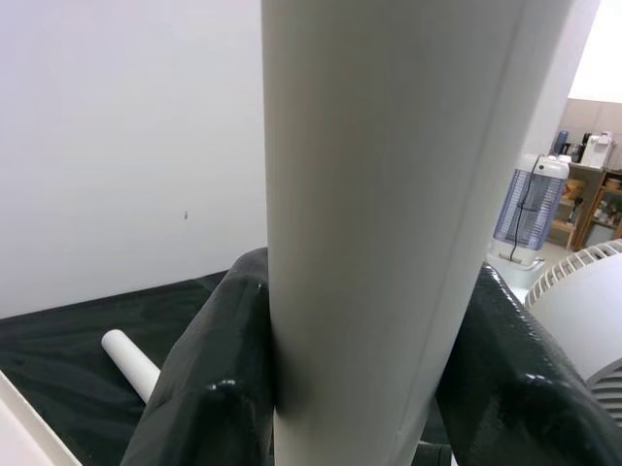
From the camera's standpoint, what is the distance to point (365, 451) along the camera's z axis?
71 mm

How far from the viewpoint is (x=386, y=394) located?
63 mm

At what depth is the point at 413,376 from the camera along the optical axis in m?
0.062

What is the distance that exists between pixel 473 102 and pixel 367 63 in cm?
1.5

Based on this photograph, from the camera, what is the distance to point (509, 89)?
54 millimetres

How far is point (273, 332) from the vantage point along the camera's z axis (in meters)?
0.067

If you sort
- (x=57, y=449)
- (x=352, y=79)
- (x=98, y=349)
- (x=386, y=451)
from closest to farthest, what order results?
(x=352, y=79)
(x=386, y=451)
(x=57, y=449)
(x=98, y=349)

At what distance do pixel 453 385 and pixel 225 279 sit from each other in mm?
44

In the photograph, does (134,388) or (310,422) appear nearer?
(310,422)

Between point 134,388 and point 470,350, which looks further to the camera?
point 134,388

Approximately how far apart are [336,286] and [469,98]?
0.031 m

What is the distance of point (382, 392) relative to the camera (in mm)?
63

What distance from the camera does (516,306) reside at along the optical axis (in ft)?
0.213

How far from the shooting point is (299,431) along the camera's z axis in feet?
0.238

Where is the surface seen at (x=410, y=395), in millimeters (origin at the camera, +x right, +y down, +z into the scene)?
(16, 27, 65)

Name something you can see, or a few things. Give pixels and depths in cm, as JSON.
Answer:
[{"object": "loose short white tube", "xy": [131, 362], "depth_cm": 40.2}]

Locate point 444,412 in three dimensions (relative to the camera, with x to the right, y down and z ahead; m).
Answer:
(0.023, 0.032, 0.069)
